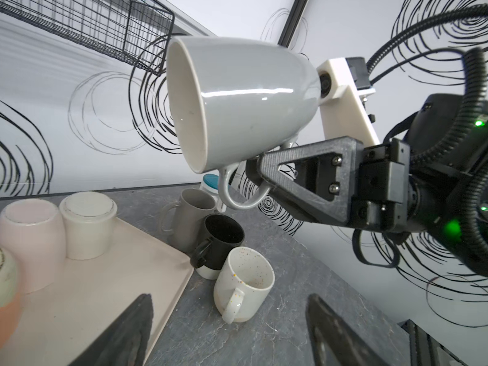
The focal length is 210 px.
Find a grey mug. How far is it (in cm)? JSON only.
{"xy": [240, 103], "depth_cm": 11.9}
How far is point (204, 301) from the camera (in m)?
0.38
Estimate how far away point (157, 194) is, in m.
0.61
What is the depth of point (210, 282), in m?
0.42
